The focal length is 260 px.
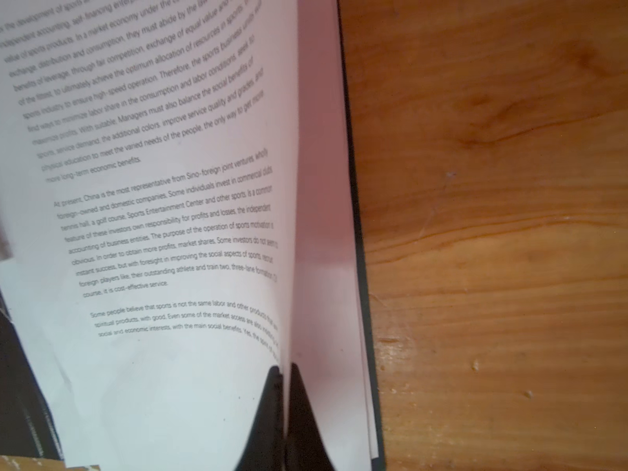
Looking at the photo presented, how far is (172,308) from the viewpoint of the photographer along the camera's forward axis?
14.3cm

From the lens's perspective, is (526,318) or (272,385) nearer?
(272,385)

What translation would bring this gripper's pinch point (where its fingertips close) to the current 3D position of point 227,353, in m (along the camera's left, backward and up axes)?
(0.037, -0.052, -0.015)

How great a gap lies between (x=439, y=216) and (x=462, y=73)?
0.055m

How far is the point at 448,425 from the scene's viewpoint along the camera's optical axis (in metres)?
0.154

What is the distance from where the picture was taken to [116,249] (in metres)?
0.136

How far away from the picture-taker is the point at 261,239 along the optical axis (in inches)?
5.15

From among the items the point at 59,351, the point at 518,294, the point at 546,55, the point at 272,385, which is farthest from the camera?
the point at 59,351

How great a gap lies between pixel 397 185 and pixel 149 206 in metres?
0.124

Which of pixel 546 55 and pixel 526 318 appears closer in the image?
pixel 546 55

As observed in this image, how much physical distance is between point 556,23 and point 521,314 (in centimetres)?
11.2

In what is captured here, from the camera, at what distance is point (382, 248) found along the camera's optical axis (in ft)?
0.434

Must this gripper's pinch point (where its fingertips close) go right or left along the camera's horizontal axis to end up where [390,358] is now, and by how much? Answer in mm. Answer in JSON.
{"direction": "right", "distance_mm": 51}

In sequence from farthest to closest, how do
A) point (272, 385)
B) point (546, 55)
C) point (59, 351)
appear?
point (59, 351) > point (546, 55) > point (272, 385)

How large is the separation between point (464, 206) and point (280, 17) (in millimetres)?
110

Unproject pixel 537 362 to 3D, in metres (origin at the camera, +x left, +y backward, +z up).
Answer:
(-0.106, -0.142, -0.056)

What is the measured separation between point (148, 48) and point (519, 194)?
17.7 cm

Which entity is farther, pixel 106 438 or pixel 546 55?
pixel 106 438

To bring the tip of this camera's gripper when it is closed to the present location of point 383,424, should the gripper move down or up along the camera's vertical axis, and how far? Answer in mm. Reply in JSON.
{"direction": "down", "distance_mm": 51}

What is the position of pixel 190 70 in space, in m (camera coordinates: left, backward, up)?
(0.057, -0.114, 0.071)

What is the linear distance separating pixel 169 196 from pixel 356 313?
11.1 cm

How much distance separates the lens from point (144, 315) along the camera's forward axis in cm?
14.5

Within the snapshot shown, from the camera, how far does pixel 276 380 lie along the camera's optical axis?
0.083 meters

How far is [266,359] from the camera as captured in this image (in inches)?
5.77

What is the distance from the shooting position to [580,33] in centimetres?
10.8

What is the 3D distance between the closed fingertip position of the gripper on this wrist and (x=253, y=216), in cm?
6.8

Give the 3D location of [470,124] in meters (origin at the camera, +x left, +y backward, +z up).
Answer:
(-0.064, -0.118, 0.044)
